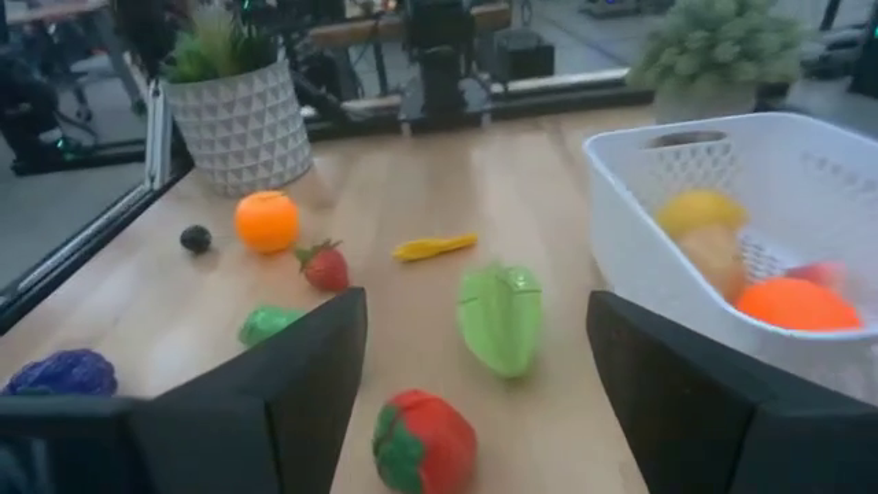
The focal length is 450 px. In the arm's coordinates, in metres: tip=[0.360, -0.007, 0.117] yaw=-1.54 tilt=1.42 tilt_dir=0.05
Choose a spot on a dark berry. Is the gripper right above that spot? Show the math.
Dark berry: pixel (196, 235)
Going straight down, the gripper lands: below the image
Error right in the image ≈ -0.241 m
Error up in the image ≈ 0.268 m
Image right, in the arm's axes = (cos(yaw), sin(yaw)) = (cos(-1.54), sin(-1.54)) = (0.031, -1.000)
Image up, in the arm's axes = (-sin(yaw), cos(yaw)) = (1.000, 0.031)
Move = error right * image right + error up * image up = -0.241 * (0.031, -1.000) + 0.268 * (1.000, 0.031) = (0.261, 0.249) m
Target = tip + move = (0.360, -0.007) + (0.261, 0.249) = (0.621, 0.242) m
Distance to move = sqrt(0.261^2 + 0.249^2) = 0.361 m
Lined up (within 0.02 m)? 0.361 >= 0.02, so no
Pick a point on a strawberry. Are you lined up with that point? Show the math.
Strawberry: pixel (324, 266)
Going straight down, the gripper lands: below the image
Error right in the image ≈ -0.104 m
Error up in the image ≈ 0.189 m
Image right, in the arm's axes = (cos(yaw), sin(yaw)) = (cos(-1.54), sin(-1.54)) = (0.031, -1.000)
Image up, in the arm's axes = (-sin(yaw), cos(yaw)) = (1.000, 0.031)
Move = error right * image right + error up * image up = -0.104 * (0.031, -1.000) + 0.189 * (1.000, 0.031) = (0.186, 0.110) m
Target = tip + move = (0.360, -0.007) + (0.186, 0.110) = (0.546, 0.103) m
Distance to move = sqrt(0.186^2 + 0.110^2) = 0.216 m
Lined up (within 0.02 m)? 0.216 >= 0.02, so no
